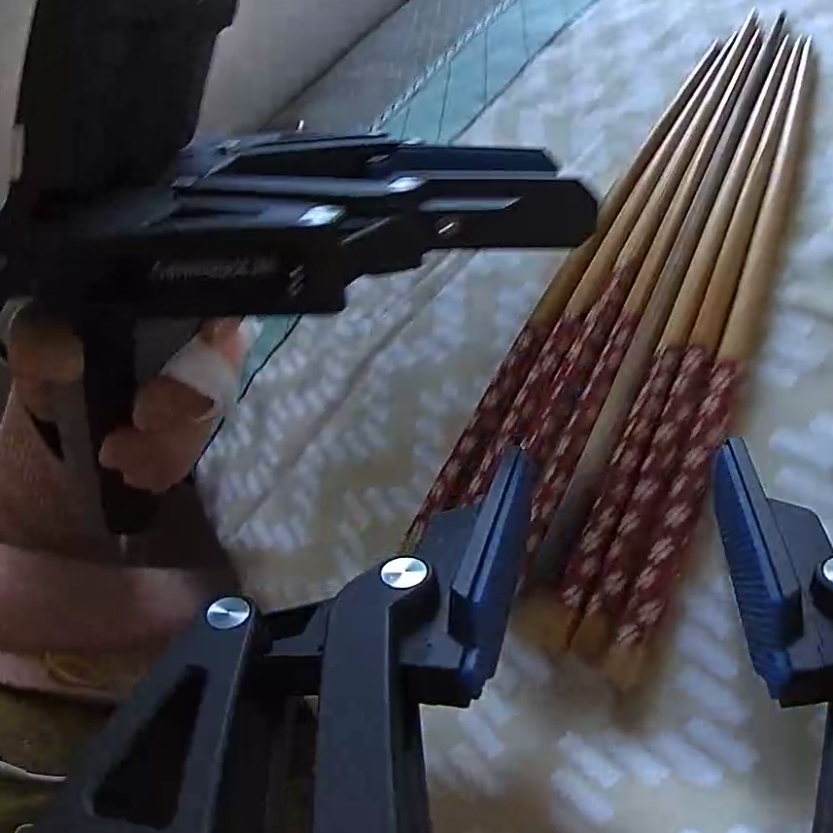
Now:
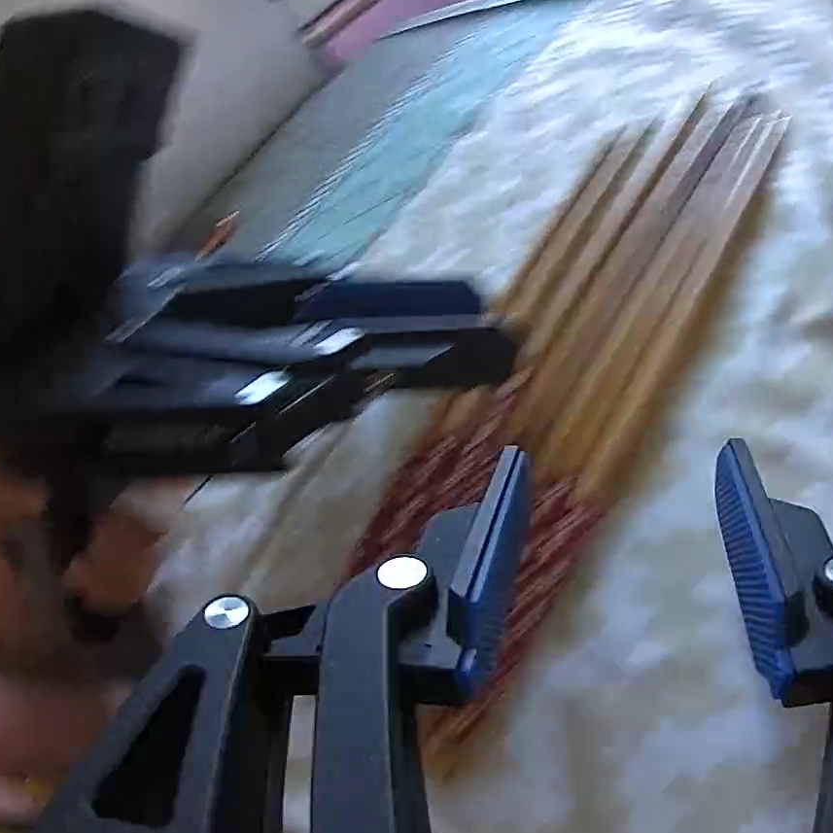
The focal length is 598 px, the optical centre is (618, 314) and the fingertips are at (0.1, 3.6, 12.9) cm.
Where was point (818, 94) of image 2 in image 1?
out of view
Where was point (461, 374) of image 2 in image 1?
[540, 232]
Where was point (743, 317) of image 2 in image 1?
[823, 207]
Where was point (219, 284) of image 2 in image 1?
[285, 148]
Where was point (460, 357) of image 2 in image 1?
[535, 209]
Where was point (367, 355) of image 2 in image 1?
[437, 200]
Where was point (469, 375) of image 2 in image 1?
[550, 235]
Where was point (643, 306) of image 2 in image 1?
[732, 196]
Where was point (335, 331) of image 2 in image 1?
[404, 178]
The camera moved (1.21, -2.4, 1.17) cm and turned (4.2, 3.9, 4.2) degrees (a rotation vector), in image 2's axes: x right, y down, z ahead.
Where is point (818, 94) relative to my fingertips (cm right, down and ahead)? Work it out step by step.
Same point in image 1: out of view, so can't triangulate
Estimated depth ~ 20.8 cm
Right of the camera ~ 7.7 cm
Down from the camera ~ -8.4 cm
Offset = (right, down, depth) - fingertips = (7.7, -8.4, 20.8) - (0.1, 3.6, 12.9) = (7.6, -12.0, 7.9) cm
Between the fingers? no
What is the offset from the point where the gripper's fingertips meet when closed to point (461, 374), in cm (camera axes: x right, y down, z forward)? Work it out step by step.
Same point in image 1: (540, 232)
Lens distortion: small
Without the rotation = (540, 232) rotated by (-4.2, -3.9, -4.2) degrees = (495, 283)
Parallax in y = 283 - 374 = -91 px
Pixels from centre = 283 - 314 = -31 px
Depth = (focal length * move down - pixels from centre * move ahead) / parallax = (598 * (-2.4) - (-31) * 1.17) / (-91) = (-1435.2 - (-36.27)) / (-91) = -1398.93 / (-91) = 15.4 cm
Right of the camera ~ -4.2 cm
Down from the camera ~ 1.6 cm
Offset = (right, down, depth) - fingertips = (-4.2, 1.6, 15.4) - (0.1, 3.6, 12.9) = (-4.3, -2.0, 2.5) cm
Between the fingers? no
